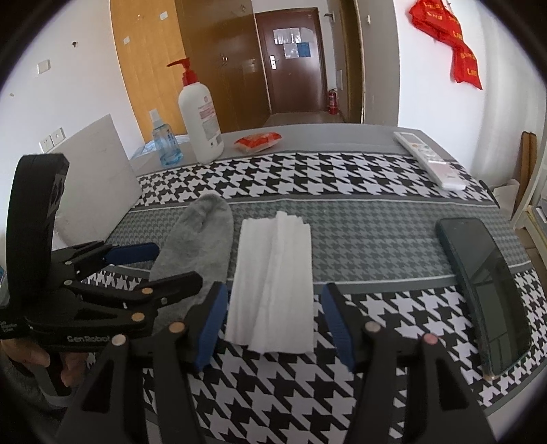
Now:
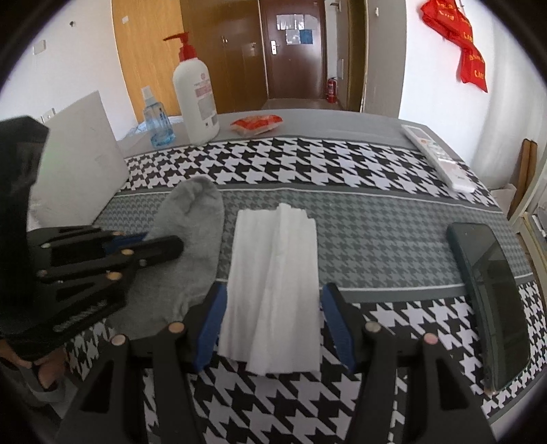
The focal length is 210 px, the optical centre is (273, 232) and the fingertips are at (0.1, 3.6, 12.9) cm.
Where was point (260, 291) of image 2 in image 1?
[260, 285]
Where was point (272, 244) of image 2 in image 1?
[271, 246]
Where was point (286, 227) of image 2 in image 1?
[282, 232]
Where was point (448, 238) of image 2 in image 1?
[437, 234]
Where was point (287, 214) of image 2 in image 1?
[283, 220]
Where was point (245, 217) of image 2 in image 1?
[248, 225]
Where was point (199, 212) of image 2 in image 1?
[211, 225]
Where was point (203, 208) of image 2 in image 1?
[214, 220]
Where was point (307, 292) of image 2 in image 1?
[302, 285]
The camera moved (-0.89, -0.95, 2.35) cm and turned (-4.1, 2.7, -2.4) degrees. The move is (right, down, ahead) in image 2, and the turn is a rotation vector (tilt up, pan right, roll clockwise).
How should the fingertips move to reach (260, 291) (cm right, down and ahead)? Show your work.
In image 1: (260, 285)
Lens distortion: small
With the camera's turn undone = (260, 285) rotated by (4.1, -2.7, 2.4) degrees = (248, 269)
Shift in y = 269 - 291 = -22 px
Pixels from centre = 269 - 232 = 37 px
Depth = (focal length × move down - pixels from centre × move ahead) / shift = (210 × (-0.95) - 37 × 2.35) / (-22) = (-199.5 - 86.95) / (-22) = -286.45 / (-22) = 13.0 cm
Right of the camera = (x - centre x) × depth / focal length = (260 - 273) × 13.0 / 210 = -0.8 cm
Down from the camera = (y - centre y) × depth / focal length = (291 - 232) × 13.0 / 210 = 3.7 cm
From the fingertips = (right, down, depth) - fingertips = (-0.8, 3.7, 13.0) - (0.1, 3.6, 12.9) = (-0.9, 0.1, 0.1) cm
Would closing now pinch that exact spot? yes
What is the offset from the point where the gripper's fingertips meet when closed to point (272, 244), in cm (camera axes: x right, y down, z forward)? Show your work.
In image 1: (271, 246)
Lens distortion: small
With the camera's turn undone = (271, 246) rotated by (4.1, -2.7, 2.4) degrees = (261, 231)
Shift in y = 231 - 244 = -13 px
Pixels from centre = 231 - 232 = -1 px
Depth = (focal length × move down - pixels from centre × move ahead) / shift = (210 × (-0.95) - (-1) × 2.35) / (-13) = (-199.5 - (-2.35)) / (-13) = -197.15 / (-13) = 15.2 cm
Right of the camera = (x - centre x) × depth / focal length = (272 - 273) × 15.2 / 210 = -0.1 cm
Down from the camera = (y - centre y) × depth / focal length = (244 - 232) × 15.2 / 210 = 0.9 cm
From the fingertips = (right, down, depth) - fingertips = (-0.1, 0.9, 15.2) - (0.1, 3.6, 12.9) = (-0.2, -2.7, 2.3) cm
Would closing now pinch that exact spot? no
